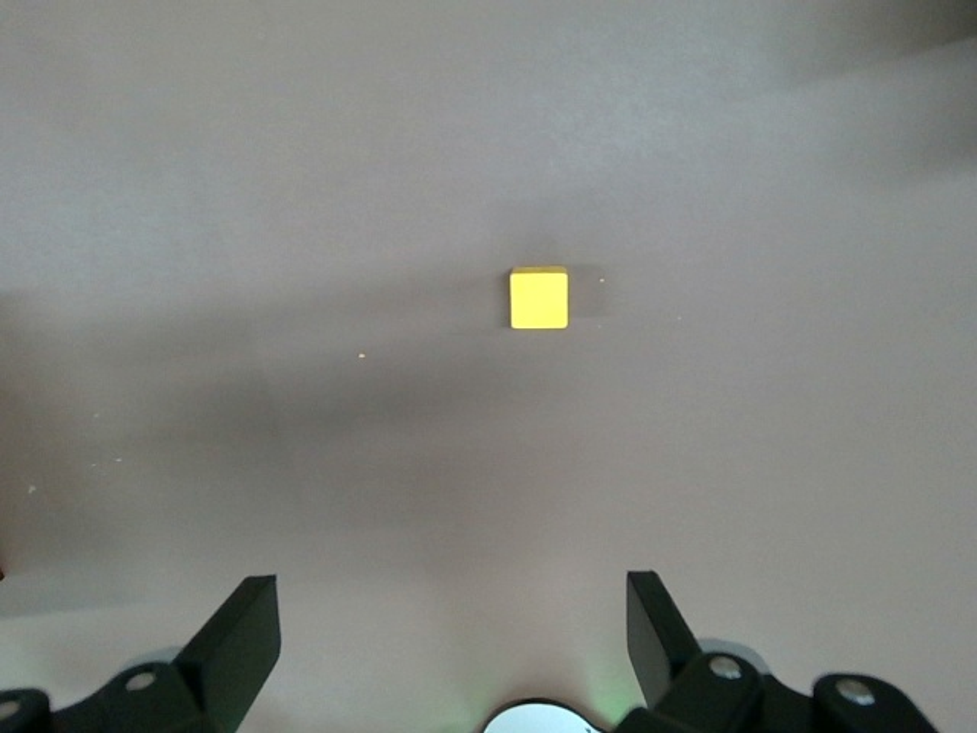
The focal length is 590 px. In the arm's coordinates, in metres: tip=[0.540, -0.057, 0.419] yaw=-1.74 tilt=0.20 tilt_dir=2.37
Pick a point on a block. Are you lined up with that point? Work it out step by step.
Block: pixel (538, 297)
Where the gripper would land: (523, 318)
Error right in the image ≈ 0.012 m
Error up in the image ≈ 0.019 m
Image right, in the arm's axes = (cos(yaw), sin(yaw)) = (cos(-1.74), sin(-1.74)) = (-0.168, -0.986)
Image up, in the arm's axes = (-sin(yaw), cos(yaw)) = (0.986, -0.168)
Move = error right × image right + error up × image up = 0.012 × (-0.168, -0.986) + 0.019 × (0.986, -0.168) = (0.017, -0.015) m
New position = tip + move = (0.540, -0.057) + (0.017, -0.015) = (0.557, -0.072) m
Length of the move = √(0.017² + (-0.015)²) = 0.023 m
Lined up (within 0.02 m)? 0.023 ≥ 0.02, so no
